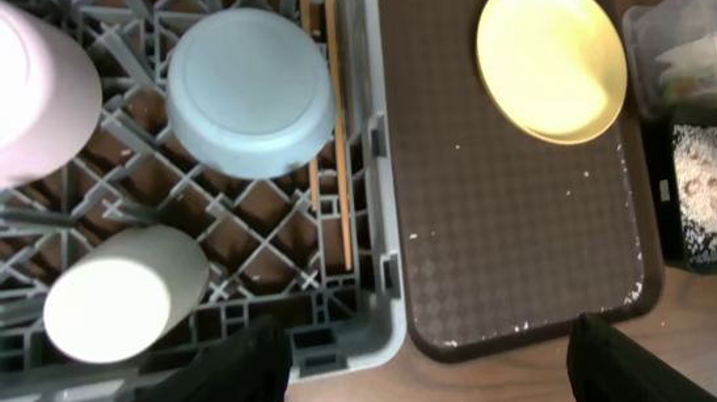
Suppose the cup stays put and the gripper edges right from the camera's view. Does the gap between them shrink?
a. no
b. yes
a
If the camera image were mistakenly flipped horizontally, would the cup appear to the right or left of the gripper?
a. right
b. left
a
